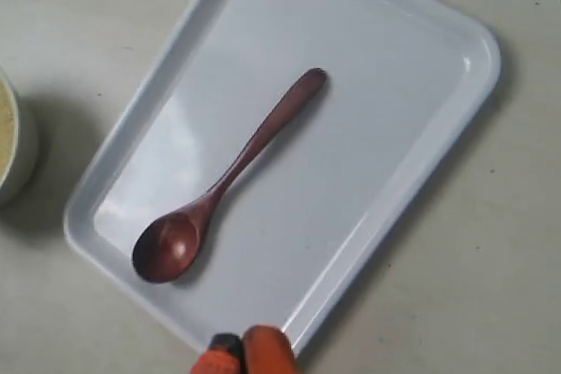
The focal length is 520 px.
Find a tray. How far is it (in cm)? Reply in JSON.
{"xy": [411, 65], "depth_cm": 31.2}
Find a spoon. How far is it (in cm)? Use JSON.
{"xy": [168, 248], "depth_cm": 34.5}
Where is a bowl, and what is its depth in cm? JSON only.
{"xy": [17, 173], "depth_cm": 35.1}
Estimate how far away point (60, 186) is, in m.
0.388
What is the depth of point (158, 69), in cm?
35.7
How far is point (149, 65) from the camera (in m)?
0.371
